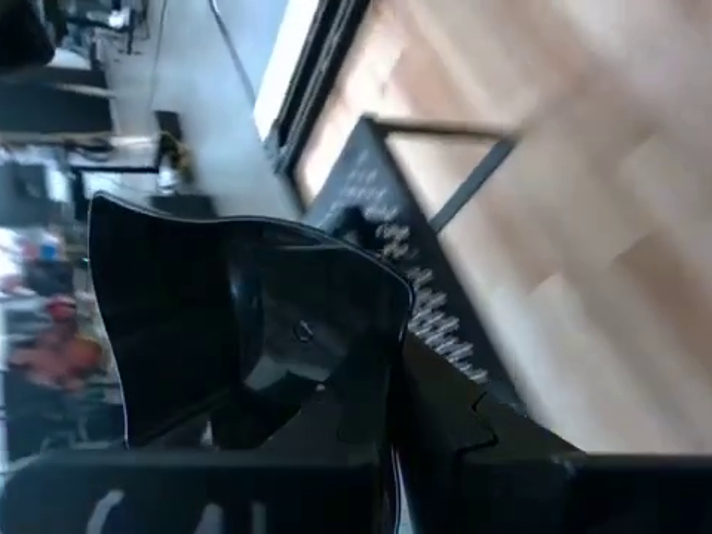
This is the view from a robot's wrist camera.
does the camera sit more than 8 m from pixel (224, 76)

no

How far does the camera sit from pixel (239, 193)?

3.42 m

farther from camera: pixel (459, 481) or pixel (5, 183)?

pixel (5, 183)

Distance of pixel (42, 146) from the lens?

4.17 m

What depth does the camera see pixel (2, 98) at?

4.33 m

